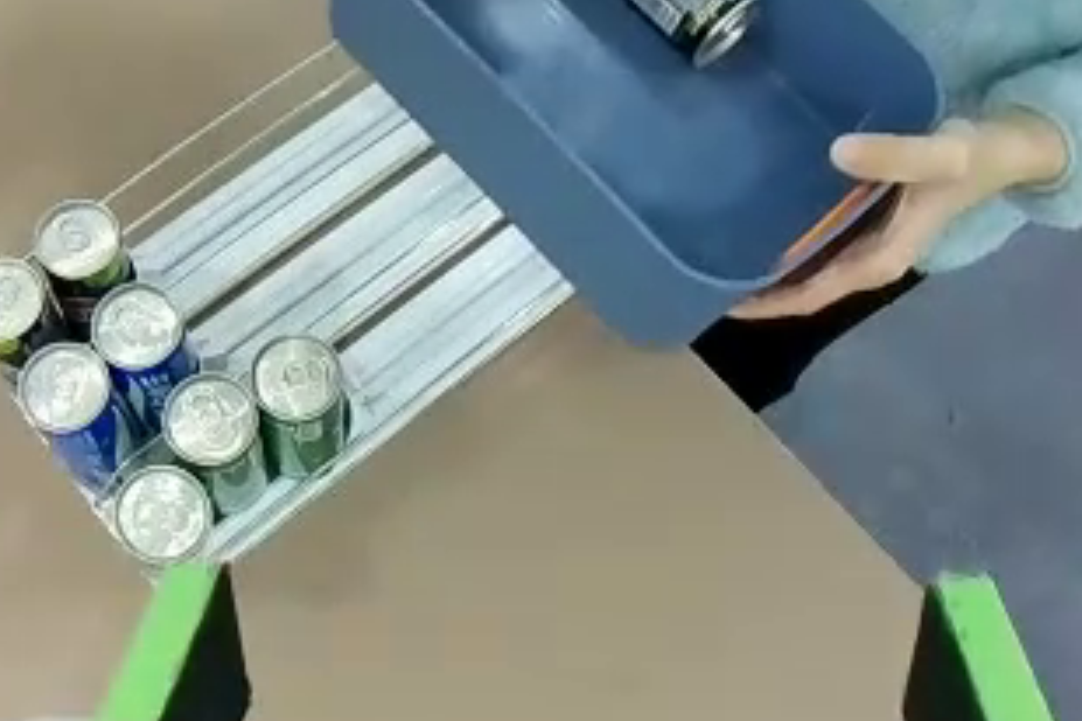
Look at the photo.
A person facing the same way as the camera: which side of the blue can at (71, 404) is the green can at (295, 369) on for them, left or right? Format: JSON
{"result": "right"}

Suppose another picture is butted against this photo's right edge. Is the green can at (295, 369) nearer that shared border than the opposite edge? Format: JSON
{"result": "no"}

